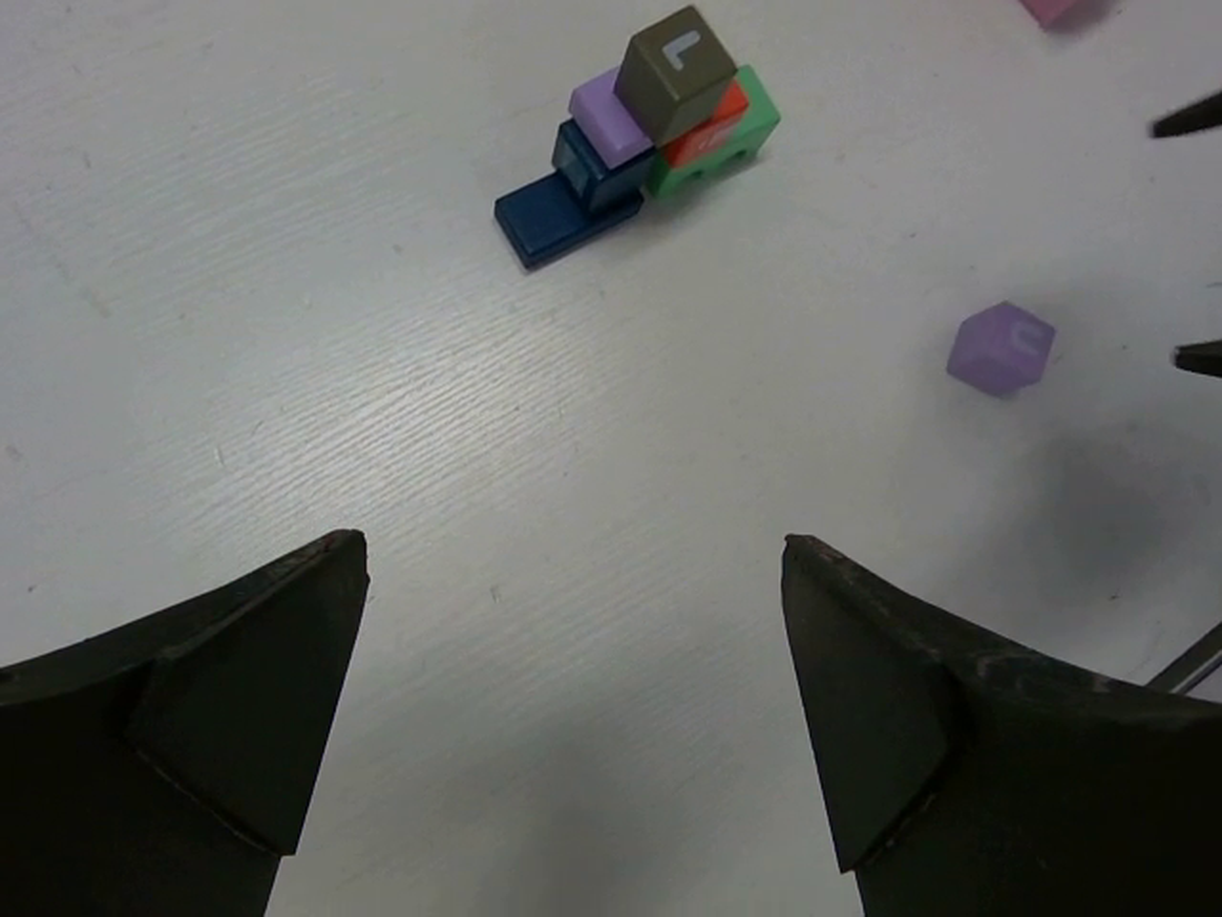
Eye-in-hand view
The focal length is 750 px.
The real-world width of the lilac block at (1003, 344) is close to 4.2 cm.
Measured from the camera, the lilac block at (1003, 344) is 33.6 cm away.
